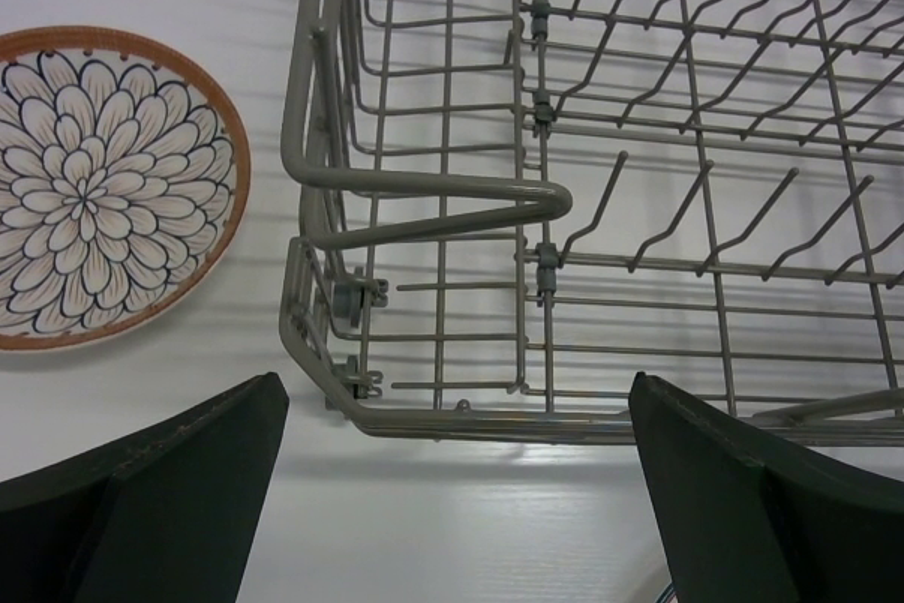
the flower-patterned plate located at 123,146 along-axis offset from the jaw tips: 24.4 centimeters
fingers to the dish rack located at 736,116 forward along the gripper's pointing direction: 31.4 centimeters
the flower-patterned plate located at 123,146 sideways distance from gripper: left: 22.1 centimeters
required lateral move for the dish rack located at 736,116: right
